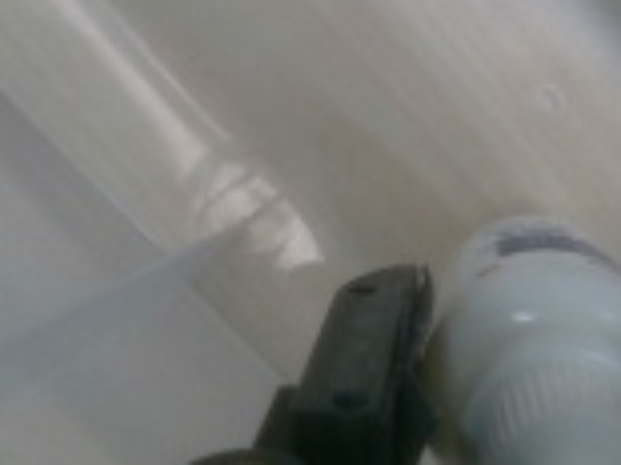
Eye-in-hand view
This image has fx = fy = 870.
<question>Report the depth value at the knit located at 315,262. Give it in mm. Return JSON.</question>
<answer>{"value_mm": null}</answer>
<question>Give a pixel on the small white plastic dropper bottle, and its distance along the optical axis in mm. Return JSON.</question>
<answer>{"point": [550, 398], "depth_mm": 74}</answer>
